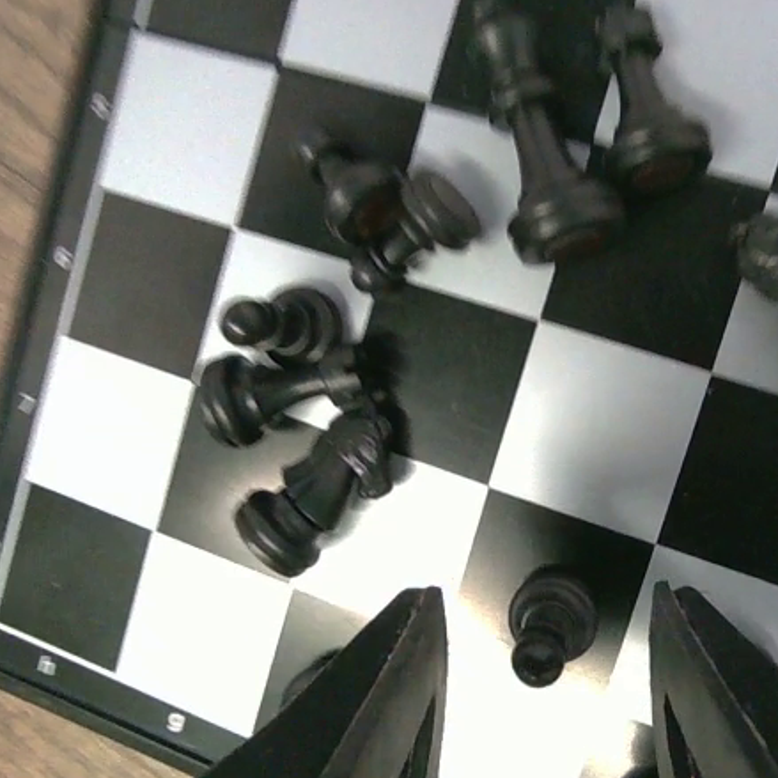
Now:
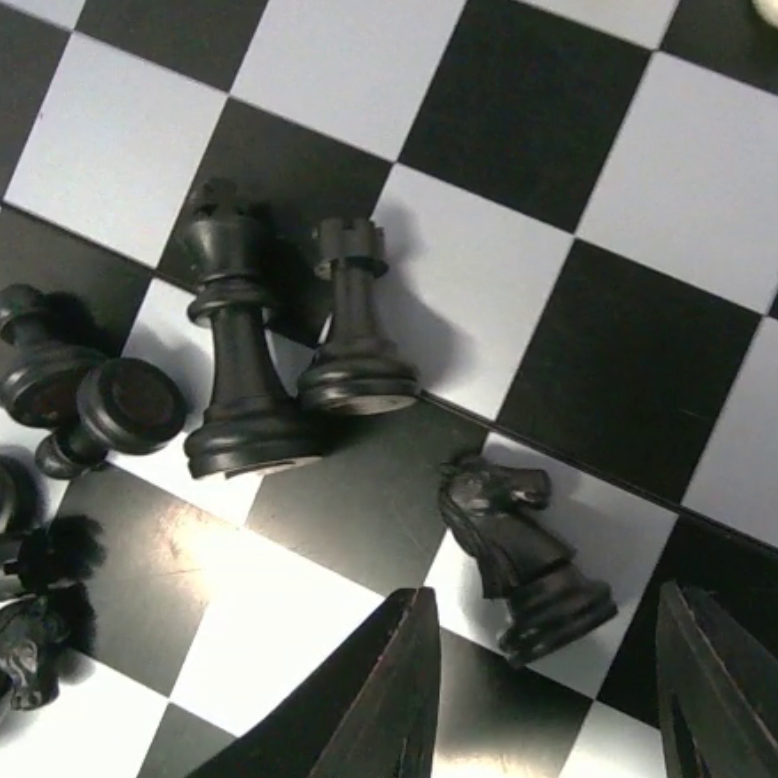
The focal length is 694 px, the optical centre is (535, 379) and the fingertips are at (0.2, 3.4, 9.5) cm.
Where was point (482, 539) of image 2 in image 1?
out of view
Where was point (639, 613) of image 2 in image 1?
out of view
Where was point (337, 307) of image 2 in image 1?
[625, 88]
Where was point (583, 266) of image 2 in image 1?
out of view
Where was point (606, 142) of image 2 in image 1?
out of view
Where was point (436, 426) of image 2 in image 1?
[717, 198]
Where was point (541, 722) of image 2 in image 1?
out of view
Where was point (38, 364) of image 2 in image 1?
[352, 180]
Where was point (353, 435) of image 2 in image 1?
[637, 218]
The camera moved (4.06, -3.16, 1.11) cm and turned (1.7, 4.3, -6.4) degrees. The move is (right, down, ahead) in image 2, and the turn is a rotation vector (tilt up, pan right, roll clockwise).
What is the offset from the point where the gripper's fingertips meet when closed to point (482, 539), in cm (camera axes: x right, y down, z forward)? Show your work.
In image 1: out of view, so can't triangulate
Depth ≈ 10.0 cm
Right of the camera = (x − centre x) × depth ÷ focal length = (482 − 535) × 10.0 ÷ 694 = -0.8 cm
Down from the camera = (y − centre y) × depth ÷ focal length = (539 − 379) × 10.0 ÷ 694 = 2.3 cm
From the fingertips = (right, down, depth) − fingertips = (-0.8, 2.3, 10.0) − (0.2, 3.4, 9.5) = (-1.0, -1.1, 0.5) cm
Between the fingers? maybe
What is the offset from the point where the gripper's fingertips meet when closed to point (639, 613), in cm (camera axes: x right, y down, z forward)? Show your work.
In image 1: out of view, so can't triangulate
Depth ≈ 10.6 cm
Right of the camera = (x − centre x) × depth ÷ focal length = (639 − 535) × 10.6 ÷ 694 = 1.6 cm
Down from the camera = (y − centre y) × depth ÷ focal length = (613 − 379) × 10.6 ÷ 694 = 3.6 cm
From the fingertips = (right, down, depth) − fingertips = (1.6, 3.6, 10.6) − (0.2, 3.4, 9.5) = (1.4, 0.2, 1.1) cm
Between the fingers? maybe
